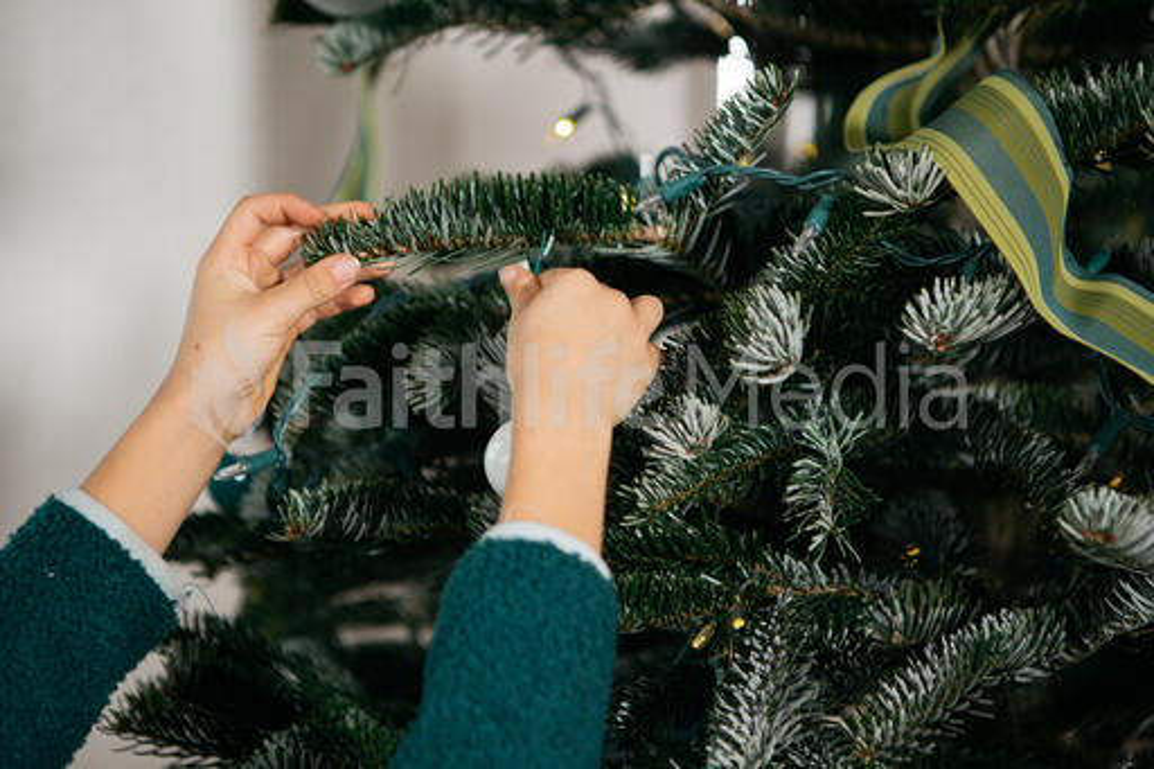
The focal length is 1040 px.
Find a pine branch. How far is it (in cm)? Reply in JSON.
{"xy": [483, 222], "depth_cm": 59.1}
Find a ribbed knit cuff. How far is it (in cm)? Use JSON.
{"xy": [553, 540], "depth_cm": 51.7}
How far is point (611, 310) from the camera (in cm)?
57.8
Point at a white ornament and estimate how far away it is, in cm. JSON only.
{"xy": [499, 456], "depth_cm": 60.1}
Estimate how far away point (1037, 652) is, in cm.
55.4
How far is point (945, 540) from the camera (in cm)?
68.0
